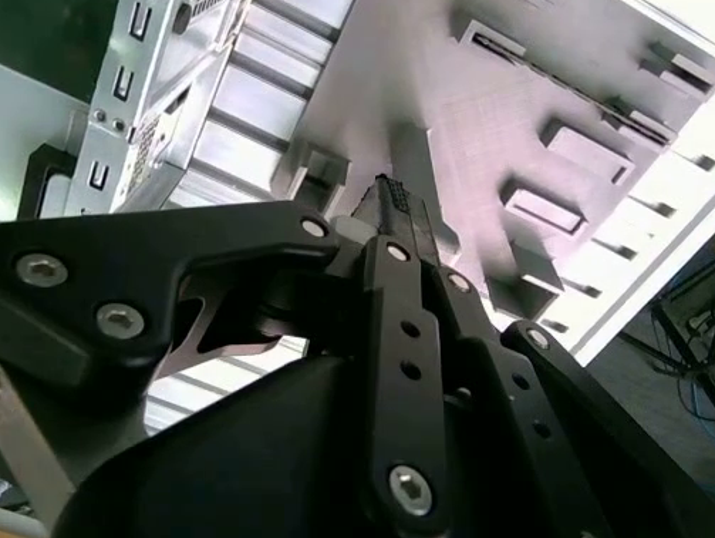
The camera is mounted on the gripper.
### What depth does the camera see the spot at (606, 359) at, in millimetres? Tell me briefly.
Seen from the camera, the spot at (606, 359) lies at a depth of 1518 millimetres.

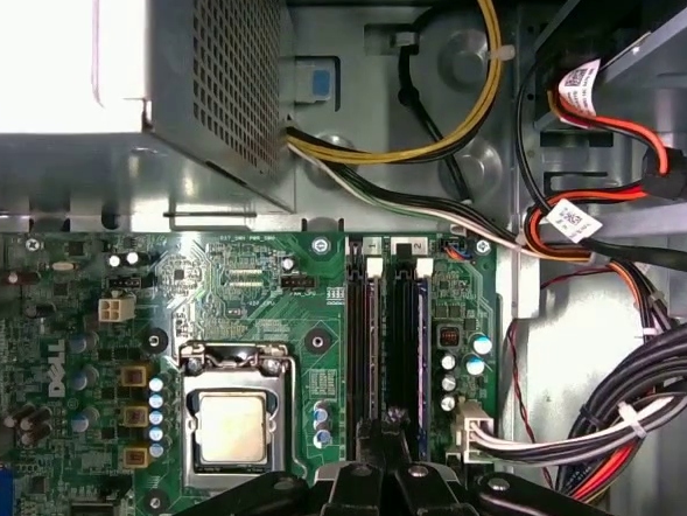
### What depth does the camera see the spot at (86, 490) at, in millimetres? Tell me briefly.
Seen from the camera, the spot at (86, 490) lies at a depth of 214 millimetres.

